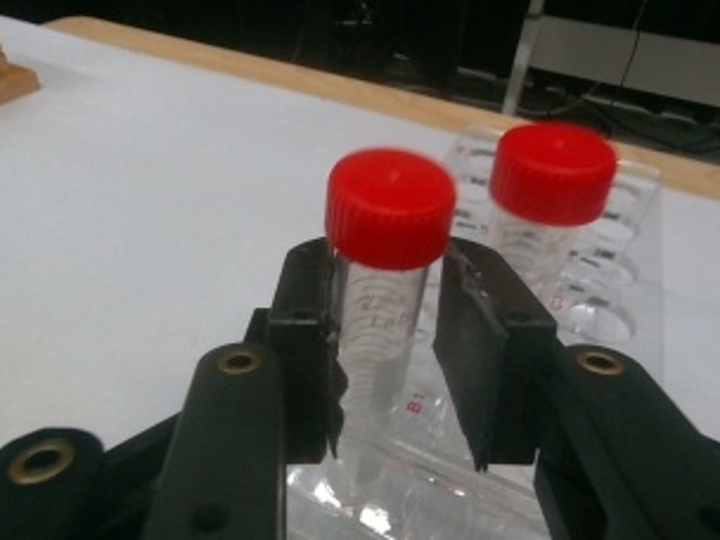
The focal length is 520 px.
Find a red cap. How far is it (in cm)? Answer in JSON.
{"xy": [391, 193], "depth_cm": 7.0}
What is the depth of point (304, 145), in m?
0.35
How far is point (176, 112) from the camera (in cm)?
38.2
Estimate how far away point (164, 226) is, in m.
0.28
